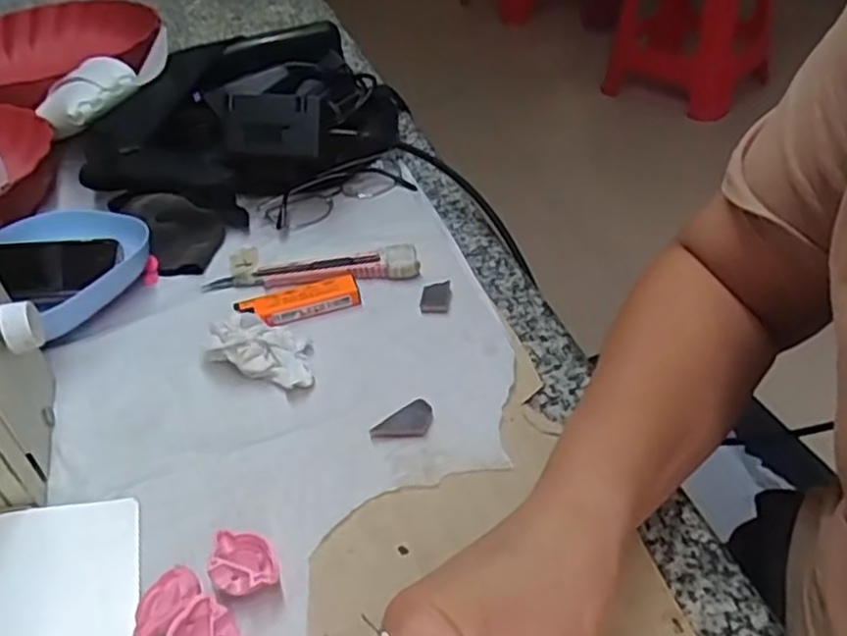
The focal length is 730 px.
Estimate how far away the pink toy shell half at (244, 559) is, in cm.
33.3
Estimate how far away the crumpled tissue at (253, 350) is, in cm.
44.0
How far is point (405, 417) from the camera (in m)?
0.390
